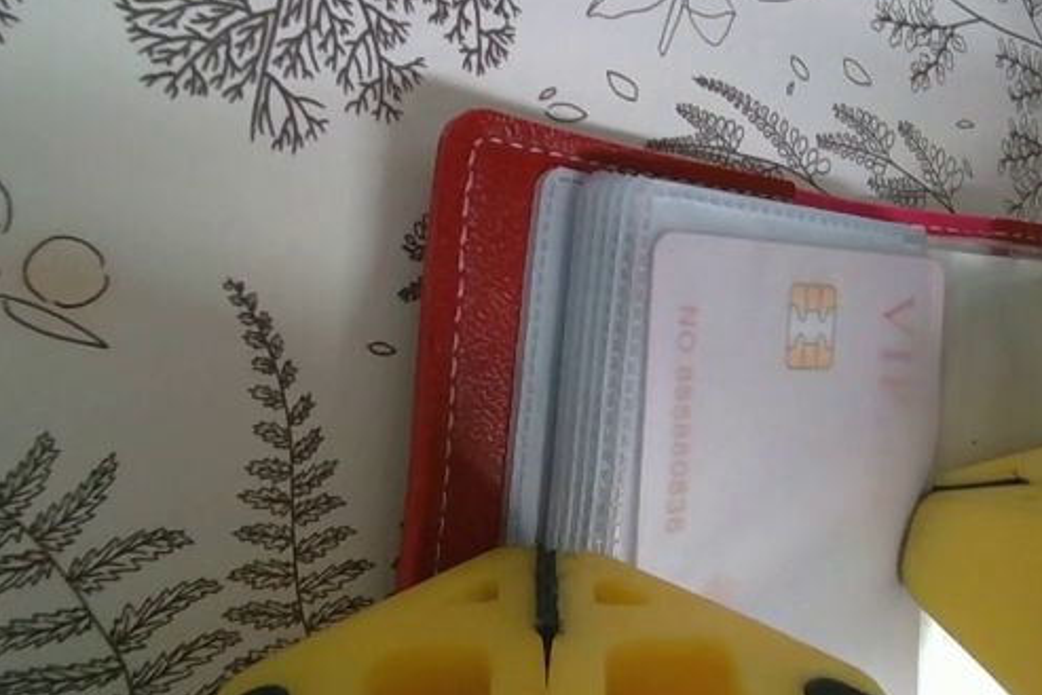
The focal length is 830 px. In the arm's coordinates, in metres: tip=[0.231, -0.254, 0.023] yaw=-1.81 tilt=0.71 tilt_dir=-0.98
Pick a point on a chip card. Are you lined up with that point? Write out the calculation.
Chip card: pixel (799, 417)
Spot straight below the gripper: (501, 568)
Gap right in the picture ≈ 0.036 m
Gap up in the picture ≈ 0.018 m
Picture right, in the arm's axes = (cos(yaw), sin(yaw)) = (cos(-1.81), sin(-1.81)) = (-0.237, -0.972)
Picture up, in the arm's axes = (-sin(yaw), cos(yaw)) = (0.972, -0.237)
Move = gap right · picture right + gap up · picture up = 0.036 · (-0.237, -0.972) + 0.018 · (0.972, -0.237) = (0.009, -0.039) m
Target = tip + move = (0.231, -0.254) + (0.009, -0.039) = (0.240, -0.293) m
Length of the move = √(0.009² + (-0.039)²) = 0.040 m
Lined up (within 0.02 m)? 0.040 ≥ 0.02, so no
